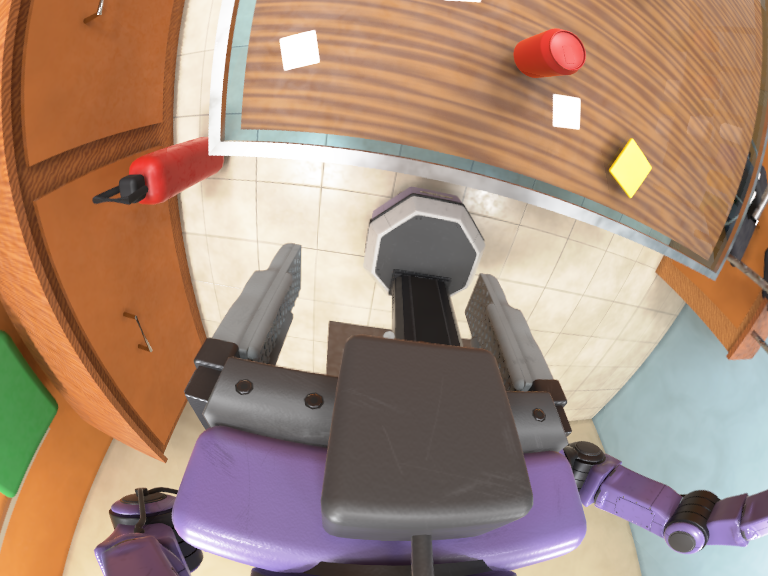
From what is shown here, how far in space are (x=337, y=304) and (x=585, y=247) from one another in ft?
4.729

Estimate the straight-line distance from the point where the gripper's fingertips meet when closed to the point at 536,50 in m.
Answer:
0.364

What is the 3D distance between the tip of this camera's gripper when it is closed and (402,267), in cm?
104.2

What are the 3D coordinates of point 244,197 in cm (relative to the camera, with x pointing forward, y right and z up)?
(127.3, -67.4, 43.7)

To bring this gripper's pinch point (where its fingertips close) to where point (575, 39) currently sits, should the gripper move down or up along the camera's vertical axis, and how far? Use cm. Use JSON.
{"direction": "up", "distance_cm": 30.2}

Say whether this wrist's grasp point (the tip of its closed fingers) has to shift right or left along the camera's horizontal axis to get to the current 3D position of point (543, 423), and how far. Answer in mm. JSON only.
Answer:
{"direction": "right", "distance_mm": 42}

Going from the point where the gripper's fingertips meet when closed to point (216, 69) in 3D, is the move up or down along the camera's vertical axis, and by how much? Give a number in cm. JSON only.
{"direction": "up", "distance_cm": 34.1}

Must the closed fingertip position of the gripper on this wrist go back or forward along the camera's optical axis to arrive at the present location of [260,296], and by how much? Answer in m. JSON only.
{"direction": "back", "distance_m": 0.051}

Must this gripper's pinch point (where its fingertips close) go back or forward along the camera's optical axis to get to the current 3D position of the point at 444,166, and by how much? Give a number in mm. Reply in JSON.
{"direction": "forward", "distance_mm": 267}

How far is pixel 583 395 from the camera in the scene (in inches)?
86.76

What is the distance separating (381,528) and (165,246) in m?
1.626

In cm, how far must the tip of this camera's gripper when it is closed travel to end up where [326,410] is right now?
10.1

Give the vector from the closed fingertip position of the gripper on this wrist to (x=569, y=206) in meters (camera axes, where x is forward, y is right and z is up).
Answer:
(0.288, 0.331, 0.142)

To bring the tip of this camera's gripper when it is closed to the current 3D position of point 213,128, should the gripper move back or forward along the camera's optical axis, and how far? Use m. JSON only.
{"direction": "forward", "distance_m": 0.223}

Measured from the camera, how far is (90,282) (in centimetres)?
71.2

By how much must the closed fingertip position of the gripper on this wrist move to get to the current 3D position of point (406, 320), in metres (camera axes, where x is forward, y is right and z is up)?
(0.804, 0.071, -0.111)

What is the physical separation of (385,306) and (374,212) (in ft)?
1.923

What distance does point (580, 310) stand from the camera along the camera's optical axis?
1627 millimetres

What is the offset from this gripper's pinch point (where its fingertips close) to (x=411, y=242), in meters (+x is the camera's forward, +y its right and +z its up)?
(0.972, 0.104, 0.172)

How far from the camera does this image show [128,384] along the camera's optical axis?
3.130 feet
